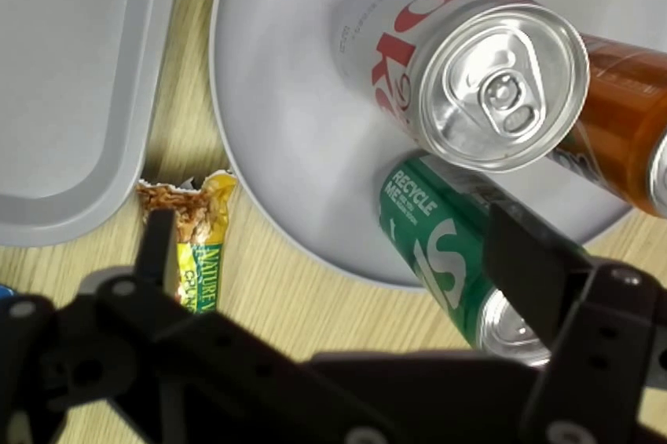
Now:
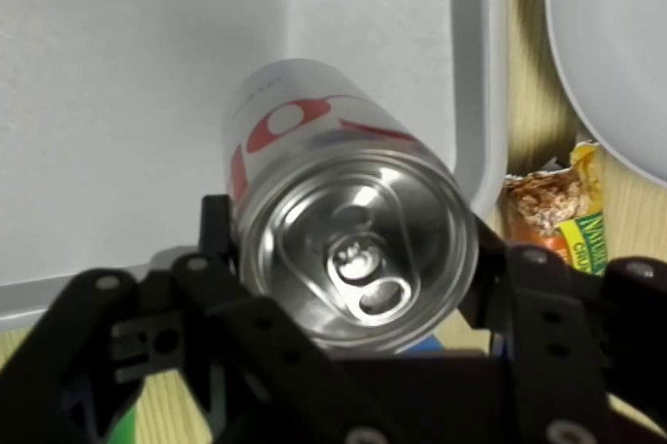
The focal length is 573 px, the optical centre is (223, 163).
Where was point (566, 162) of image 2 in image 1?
[198, 185]
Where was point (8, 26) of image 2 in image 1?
out of view
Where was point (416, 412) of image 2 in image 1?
on the gripper
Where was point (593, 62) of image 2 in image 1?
[253, 97]
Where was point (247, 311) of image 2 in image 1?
on the gripper
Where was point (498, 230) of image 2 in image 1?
[133, 240]
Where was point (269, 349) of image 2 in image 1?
on the gripper
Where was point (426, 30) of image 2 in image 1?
[98, 0]
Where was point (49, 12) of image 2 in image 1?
out of view
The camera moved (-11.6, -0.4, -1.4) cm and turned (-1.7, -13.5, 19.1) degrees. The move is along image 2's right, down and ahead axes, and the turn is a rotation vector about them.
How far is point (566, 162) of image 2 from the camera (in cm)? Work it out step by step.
Match in image 1: (198, 185)
Lens distortion: small
With the camera's turn undone = (198, 185) rotated by (1.7, 13.5, -19.1) degrees = (338, 153)
Disparity in x = 338 - 566 = -228 px
Pixels from centre = 338 - 223 = 115 px
Depth = (focal length * move right - pixels from centre * move ahead) / disparity = (573 * (-11.6) - 115 * (-1.4)) / (-228) = (-6646.8 - (-161)) / (-228) = -6485.8 / (-228) = 28.4 cm
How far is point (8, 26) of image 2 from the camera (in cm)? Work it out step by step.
Match in image 1: out of view, so can't triangulate
Depth by eye ≈ 27.4 cm
